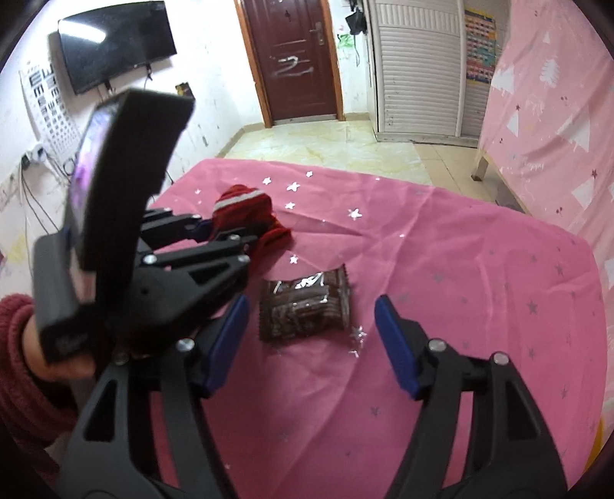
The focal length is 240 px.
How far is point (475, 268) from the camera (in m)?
0.153
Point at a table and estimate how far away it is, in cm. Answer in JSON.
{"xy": [479, 268], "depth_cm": 15.2}
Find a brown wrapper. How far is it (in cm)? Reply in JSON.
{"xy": [304, 304], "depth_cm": 14.1}
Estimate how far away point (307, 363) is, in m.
0.132
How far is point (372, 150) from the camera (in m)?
1.782
